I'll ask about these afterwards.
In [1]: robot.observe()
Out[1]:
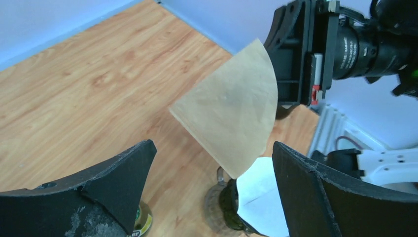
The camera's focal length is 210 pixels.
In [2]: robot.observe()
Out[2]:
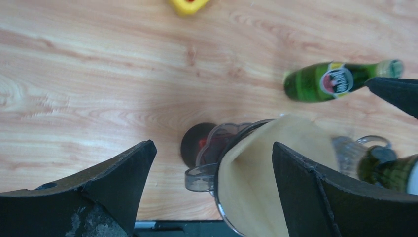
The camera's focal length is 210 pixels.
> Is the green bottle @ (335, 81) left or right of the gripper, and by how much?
7.2 inches right
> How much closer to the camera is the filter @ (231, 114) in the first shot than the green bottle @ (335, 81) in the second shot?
3.6 inches
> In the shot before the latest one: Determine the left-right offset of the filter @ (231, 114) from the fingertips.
0.8 inches right
